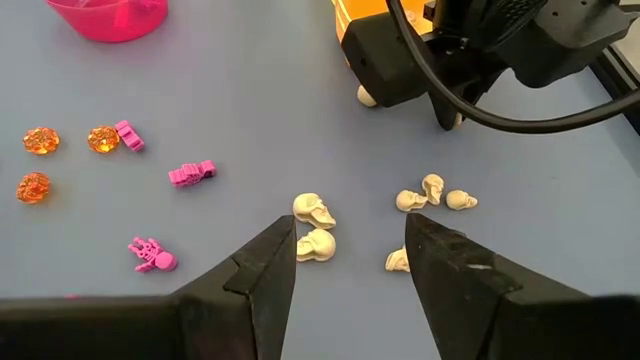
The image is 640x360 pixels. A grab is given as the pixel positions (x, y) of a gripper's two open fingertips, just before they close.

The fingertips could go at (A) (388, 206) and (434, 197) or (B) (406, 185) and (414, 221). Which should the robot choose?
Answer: B

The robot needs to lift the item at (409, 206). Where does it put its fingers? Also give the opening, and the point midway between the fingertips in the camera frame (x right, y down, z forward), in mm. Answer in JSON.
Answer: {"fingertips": [[399, 176], [418, 230]], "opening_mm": 48, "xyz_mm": [71, 19, 257]}

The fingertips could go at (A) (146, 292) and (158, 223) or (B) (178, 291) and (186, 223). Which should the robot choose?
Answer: A

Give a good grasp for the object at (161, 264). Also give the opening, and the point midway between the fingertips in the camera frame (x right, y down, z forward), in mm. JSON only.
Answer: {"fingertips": [[151, 287], [158, 227]], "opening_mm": 44, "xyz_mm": [-115, 55, 228]}

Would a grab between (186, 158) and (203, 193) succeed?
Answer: Yes

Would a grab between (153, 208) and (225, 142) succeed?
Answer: Yes

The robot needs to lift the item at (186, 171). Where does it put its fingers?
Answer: [[188, 159], [201, 192]]

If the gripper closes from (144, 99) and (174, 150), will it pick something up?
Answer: No

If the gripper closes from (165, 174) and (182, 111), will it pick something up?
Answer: No

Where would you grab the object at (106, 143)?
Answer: [[69, 141], [165, 145]]

